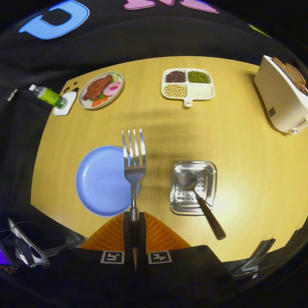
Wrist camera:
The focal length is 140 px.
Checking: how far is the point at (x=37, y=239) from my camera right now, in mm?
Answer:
About 685 mm.
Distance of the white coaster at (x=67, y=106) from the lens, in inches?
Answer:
About 20.5 in.
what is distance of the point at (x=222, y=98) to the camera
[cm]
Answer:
About 34.1 cm.
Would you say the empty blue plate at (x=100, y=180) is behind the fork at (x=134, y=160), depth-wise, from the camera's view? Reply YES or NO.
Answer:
YES.
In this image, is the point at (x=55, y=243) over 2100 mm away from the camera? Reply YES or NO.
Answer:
NO.
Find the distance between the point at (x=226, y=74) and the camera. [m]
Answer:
About 0.357 m.
